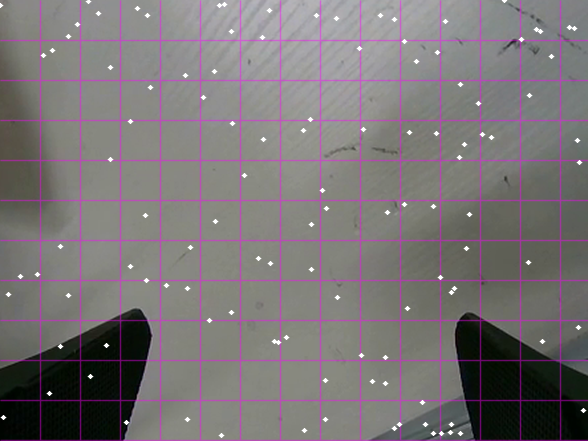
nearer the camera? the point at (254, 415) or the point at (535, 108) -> point at (535, 108)
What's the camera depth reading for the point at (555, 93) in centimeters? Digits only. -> 20.4
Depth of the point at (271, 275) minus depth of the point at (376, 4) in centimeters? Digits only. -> 6.5
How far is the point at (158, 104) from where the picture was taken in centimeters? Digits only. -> 26.9
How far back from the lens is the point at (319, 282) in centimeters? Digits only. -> 27.3
